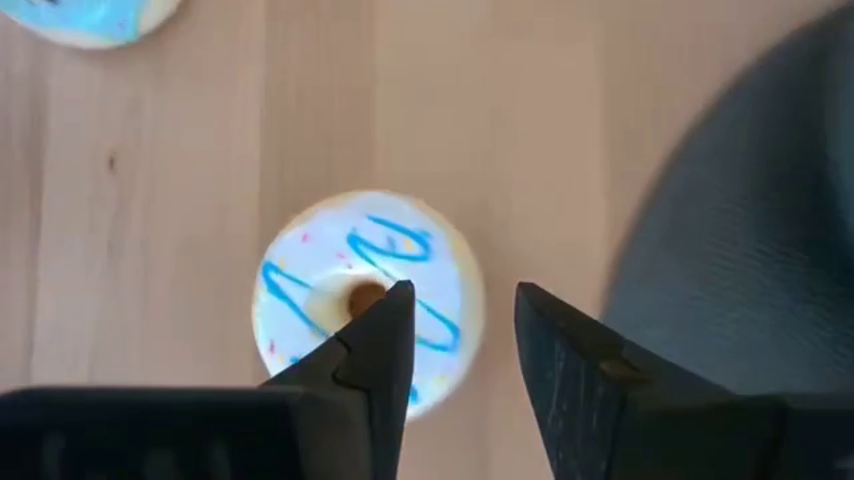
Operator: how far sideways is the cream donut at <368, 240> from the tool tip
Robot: left 2.8 centimeters
